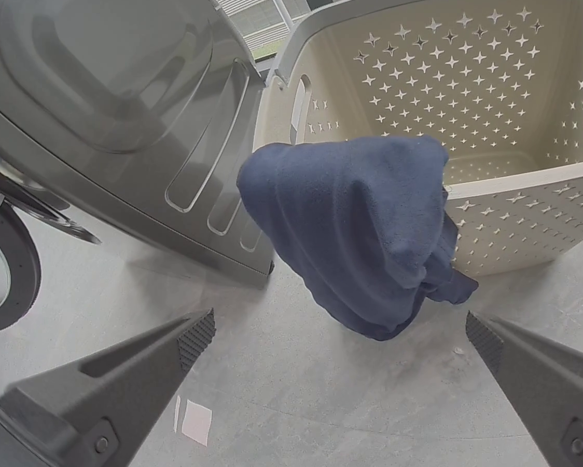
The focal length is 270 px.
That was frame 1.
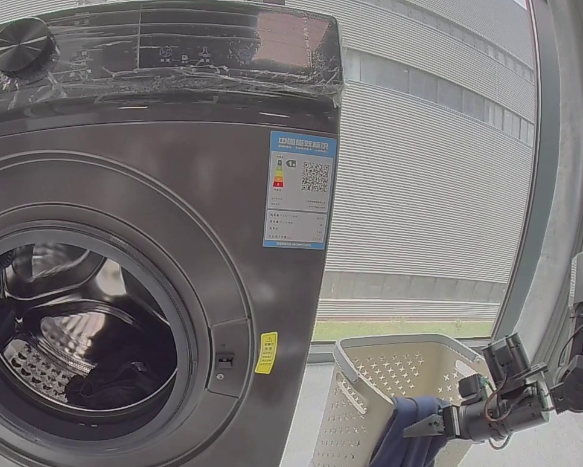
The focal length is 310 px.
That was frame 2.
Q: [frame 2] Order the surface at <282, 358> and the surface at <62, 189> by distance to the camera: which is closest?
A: the surface at <62, 189>
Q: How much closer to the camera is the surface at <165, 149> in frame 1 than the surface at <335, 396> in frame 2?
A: 12.0 in
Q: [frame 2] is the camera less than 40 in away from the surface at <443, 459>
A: yes
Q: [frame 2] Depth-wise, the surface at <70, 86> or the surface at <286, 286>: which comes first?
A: the surface at <70, 86>
